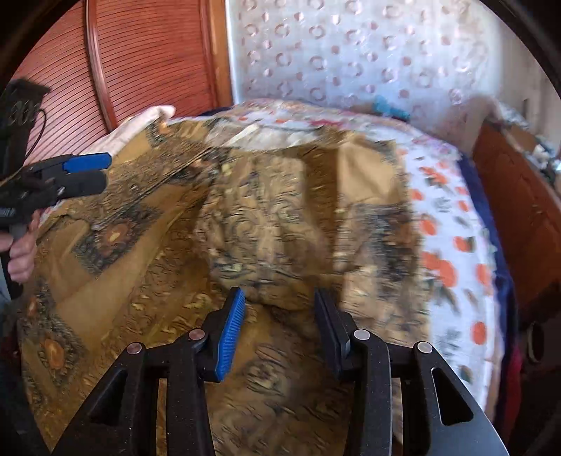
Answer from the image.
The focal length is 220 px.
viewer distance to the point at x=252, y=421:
0.094 m
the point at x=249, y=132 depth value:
0.306 m
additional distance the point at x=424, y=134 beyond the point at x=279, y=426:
0.857 m
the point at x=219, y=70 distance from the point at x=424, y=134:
1.800 m
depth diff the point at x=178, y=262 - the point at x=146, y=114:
-0.136 m
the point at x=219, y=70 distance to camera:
1.534 m
